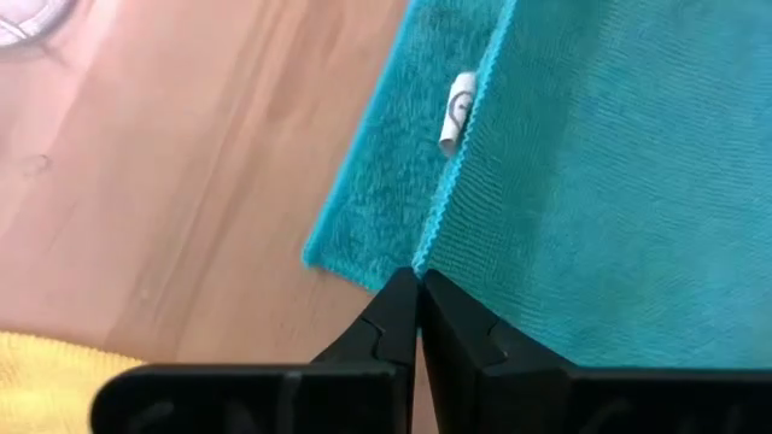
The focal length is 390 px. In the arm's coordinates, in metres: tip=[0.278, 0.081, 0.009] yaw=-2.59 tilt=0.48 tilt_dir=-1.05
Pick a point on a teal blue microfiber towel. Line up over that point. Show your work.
Teal blue microfiber towel: pixel (601, 235)
Going straight down, the gripper lands at: (419, 287)
Gap right in the picture ≈ 0.062 m
Gap up in the picture ≈ 0.016 m
Picture right, in the arm's axes = (cos(yaw), sin(yaw)) = (cos(-2.59), sin(-2.59)) = (-0.852, -0.524)
Picture up, in the arm's axes = (-sin(yaw), cos(yaw)) = (0.524, -0.852)
Move = gap right × picture right + gap up × picture up = 0.062 × (-0.852, -0.524) + 0.016 × (0.524, -0.852) = (-0.044, -0.046) m
Goal = tip + move = (0.278, 0.081) + (-0.044, -0.046) = (0.234, 0.035) m
Distance to move = √((-0.044)² + (-0.046)²) = 0.064 m
Already lined up (within 0.02 m)? 0.064 ≥ 0.02, so no
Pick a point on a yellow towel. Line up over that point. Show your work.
Yellow towel: pixel (54, 373)
Going straight down, the gripper lands at: (419, 287)
Gap right in the picture ≈ -0.111 m
Gap up in the picture ≈ -0.026 m
Picture right, in the arm's axes = (cos(yaw), sin(yaw)) = (cos(-2.59), sin(-2.59)) = (-0.852, -0.524)
Picture up, in the arm's axes = (-sin(yaw), cos(yaw)) = (0.524, -0.852)
Move = gap right × picture right + gap up × picture up = -0.111 × (-0.852, -0.524) + (-0.026) × (0.524, -0.852) = (0.081, 0.080) m
Goal = tip + move = (0.278, 0.081) + (0.081, 0.080) = (0.359, 0.161) m
Distance to move = √(0.081² + 0.080²) = 0.114 m
Already lined up (within 0.02 m)? 0.114 ≥ 0.02, so no
